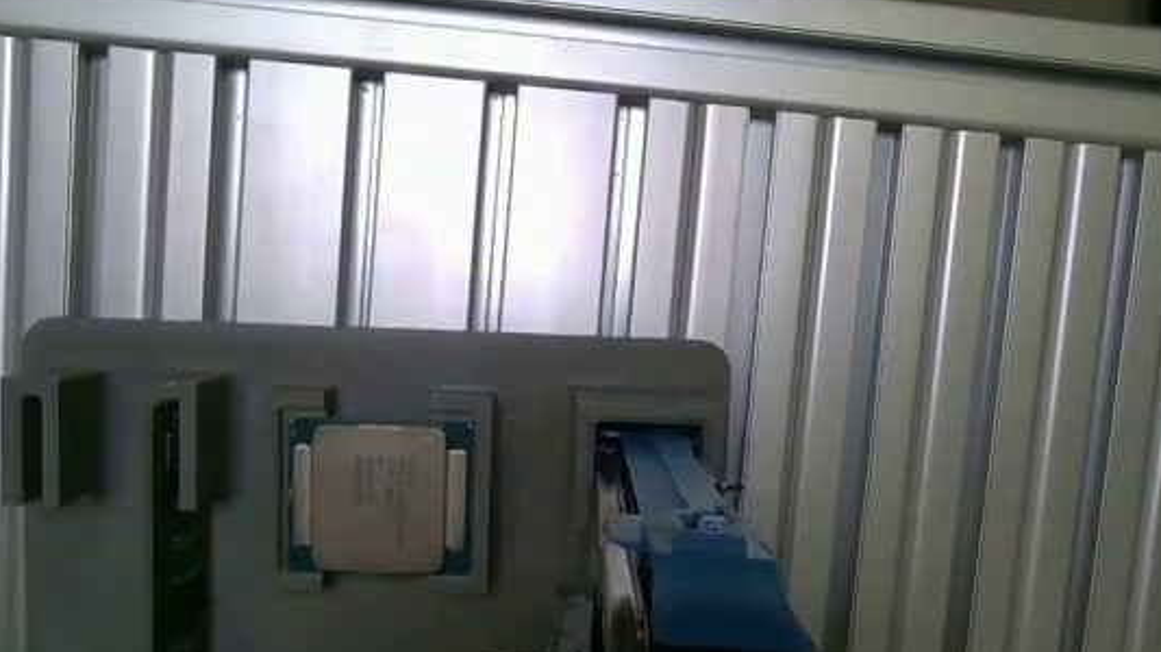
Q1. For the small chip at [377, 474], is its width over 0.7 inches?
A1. Yep.

